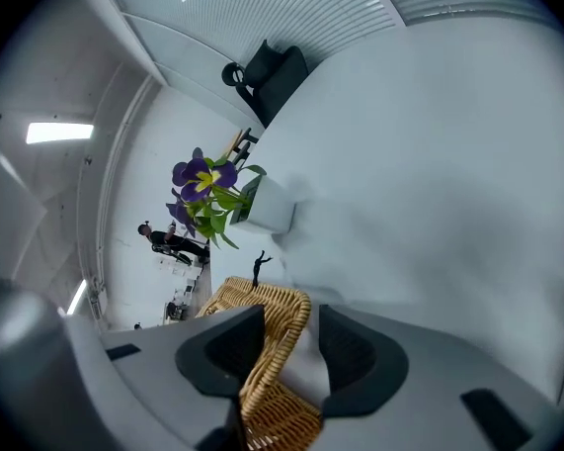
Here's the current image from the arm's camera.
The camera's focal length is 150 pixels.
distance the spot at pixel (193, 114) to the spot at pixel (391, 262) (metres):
3.7
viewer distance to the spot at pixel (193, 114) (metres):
2.4
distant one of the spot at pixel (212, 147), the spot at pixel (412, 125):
spot at pixel (212, 147)
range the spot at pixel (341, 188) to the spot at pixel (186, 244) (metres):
3.3
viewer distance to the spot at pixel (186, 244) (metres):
2.7
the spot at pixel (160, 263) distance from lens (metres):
3.3
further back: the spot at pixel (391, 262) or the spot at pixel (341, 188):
spot at pixel (341, 188)
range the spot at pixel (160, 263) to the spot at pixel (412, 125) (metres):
4.8
